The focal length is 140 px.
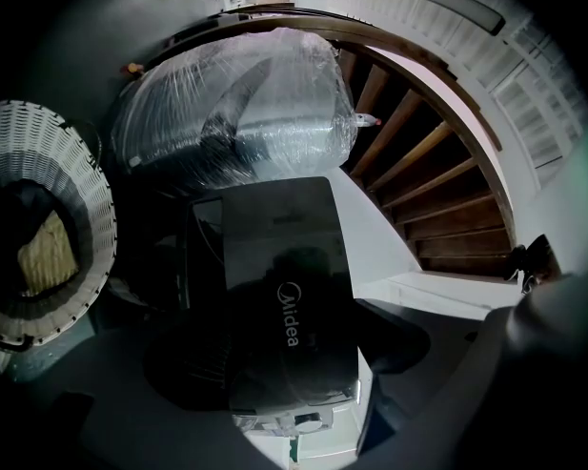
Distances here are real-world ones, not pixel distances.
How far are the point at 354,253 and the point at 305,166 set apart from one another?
1.353m

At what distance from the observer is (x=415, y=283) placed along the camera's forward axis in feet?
4.951

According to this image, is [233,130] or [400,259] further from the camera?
[400,259]

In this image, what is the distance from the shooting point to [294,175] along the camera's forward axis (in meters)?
0.634

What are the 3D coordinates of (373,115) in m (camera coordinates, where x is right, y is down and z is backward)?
(0.681, -1.019, -0.918)

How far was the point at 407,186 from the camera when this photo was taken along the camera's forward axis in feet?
3.521

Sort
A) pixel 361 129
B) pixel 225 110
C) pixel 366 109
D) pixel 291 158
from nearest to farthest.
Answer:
pixel 225 110
pixel 291 158
pixel 366 109
pixel 361 129

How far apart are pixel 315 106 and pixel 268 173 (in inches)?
12.90

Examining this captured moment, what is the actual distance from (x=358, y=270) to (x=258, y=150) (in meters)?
1.652

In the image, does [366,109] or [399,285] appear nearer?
[366,109]

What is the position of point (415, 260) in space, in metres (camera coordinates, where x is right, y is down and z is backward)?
(1.582, 0.348, -1.547)

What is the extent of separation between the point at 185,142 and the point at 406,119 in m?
1.336

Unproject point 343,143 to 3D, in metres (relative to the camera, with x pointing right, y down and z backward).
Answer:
(0.175, -0.322, -0.439)

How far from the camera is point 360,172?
1524mm

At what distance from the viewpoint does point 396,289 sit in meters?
2.127

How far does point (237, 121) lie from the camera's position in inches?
12.48

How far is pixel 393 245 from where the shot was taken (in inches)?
62.49

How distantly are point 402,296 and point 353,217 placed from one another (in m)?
1.734

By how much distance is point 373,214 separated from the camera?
1607 mm

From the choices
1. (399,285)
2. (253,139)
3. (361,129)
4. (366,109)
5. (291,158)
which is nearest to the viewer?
(253,139)

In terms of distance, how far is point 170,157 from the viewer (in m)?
0.334

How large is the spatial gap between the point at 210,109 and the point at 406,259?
2.227m
